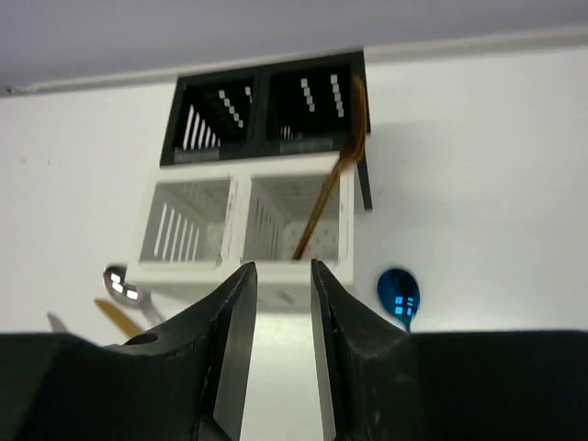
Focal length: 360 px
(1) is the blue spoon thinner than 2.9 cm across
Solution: No.
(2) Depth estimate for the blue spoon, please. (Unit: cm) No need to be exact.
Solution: 35 cm.
